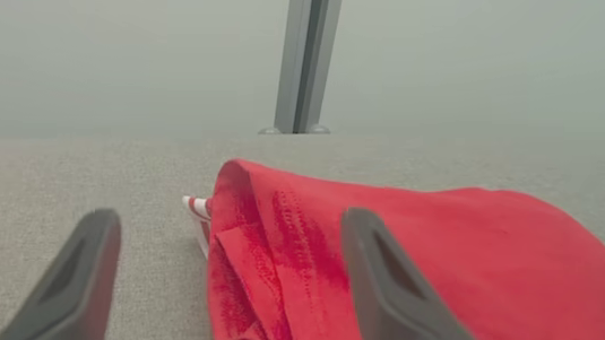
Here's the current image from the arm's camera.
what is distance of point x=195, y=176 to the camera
14.9 in
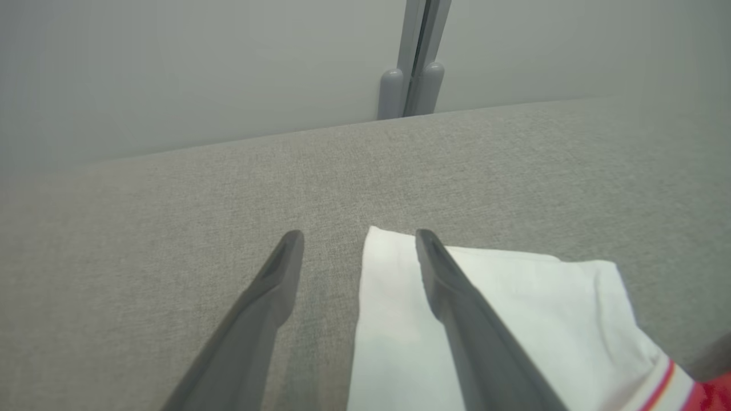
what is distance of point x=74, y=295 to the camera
5.1 in
